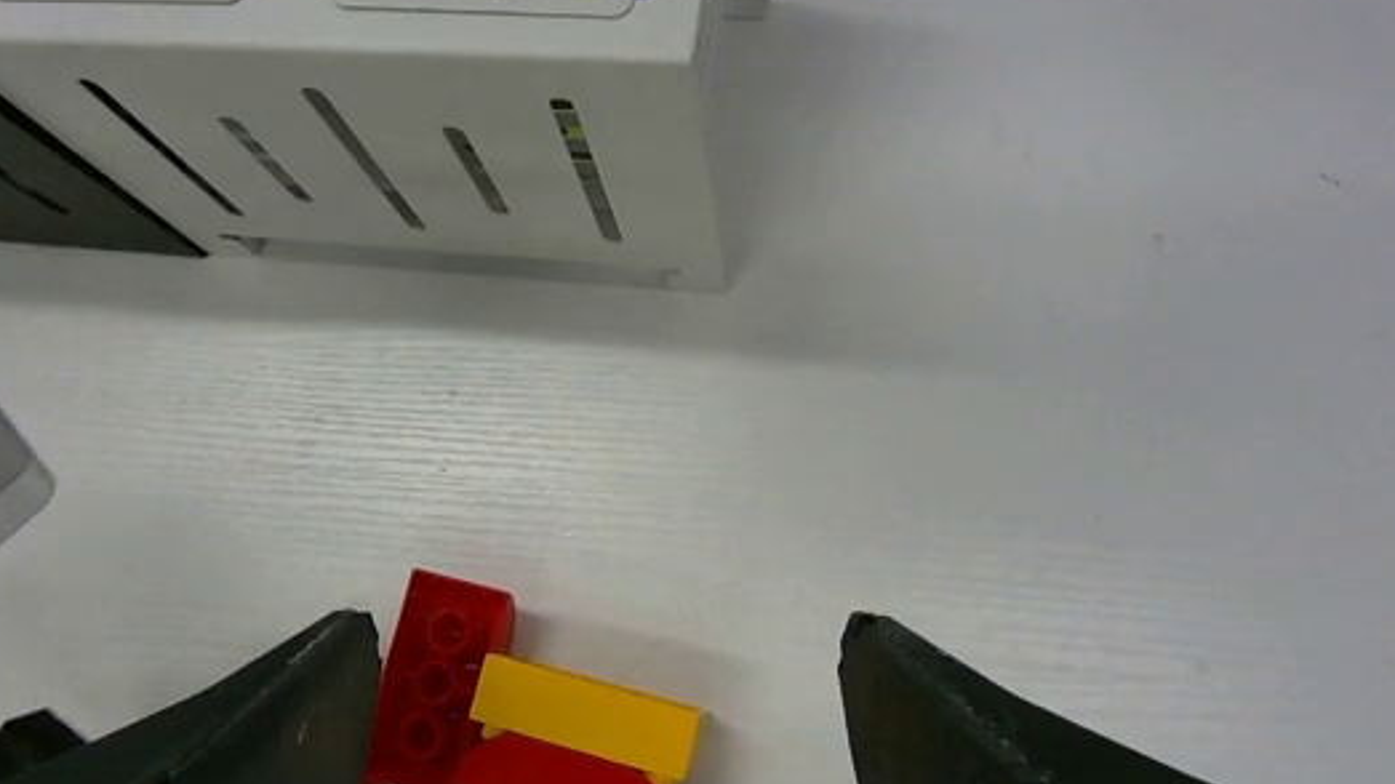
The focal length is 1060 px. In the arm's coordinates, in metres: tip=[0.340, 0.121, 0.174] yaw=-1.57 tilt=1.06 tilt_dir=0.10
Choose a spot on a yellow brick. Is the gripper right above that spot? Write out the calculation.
Yellow brick: pixel (641, 732)
Going straight down, the gripper lands at: (710, 670)
Offset right in the picture ≈ -0.017 m
Offset up in the picture ≈ -0.017 m
Picture right, in the arm's axes = (cos(yaw), sin(yaw)) = (cos(-1.57), sin(-1.57)) = (0.001, -1.000)
Picture up, in the arm's axes = (-sin(yaw), cos(yaw)) = (1.000, 0.001)
Move = offset right · picture right + offset up · picture up = -0.017 · (0.001, -1.000) + (-0.017) · (1.000, 0.001) = (-0.017, 0.017) m
New position = tip + move = (0.340, 0.121) + (-0.017, 0.017) = (0.323, 0.138) m
Length of the move = √((-0.017)² + 0.017²) = 0.024 m
Lined up (within 0.02 m)? 0.024 ≥ 0.02, so no
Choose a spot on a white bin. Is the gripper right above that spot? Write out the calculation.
White bin: pixel (249, 33)
Going straight down, the gripper lands at: (710, 670)
Offset right in the picture ≈ -0.090 m
Offset up in the picture ≈ 0.138 m
Picture right, in the arm's axes = (cos(yaw), sin(yaw)) = (cos(-1.57), sin(-1.57)) = (0.001, -1.000)
Picture up, in the arm's axes = (-sin(yaw), cos(yaw)) = (1.000, 0.001)
Move = offset right · picture right + offset up · picture up = -0.090 · (0.001, -1.000) + 0.138 · (1.000, 0.001) = (0.138, 0.090) m
New position = tip + move = (0.340, 0.121) + (0.138, 0.090) = (0.478, 0.211) m
Length of the move = √(0.138² + 0.090²) = 0.165 m
Lined up (within 0.02 m)? 0.165 ≥ 0.02, so no
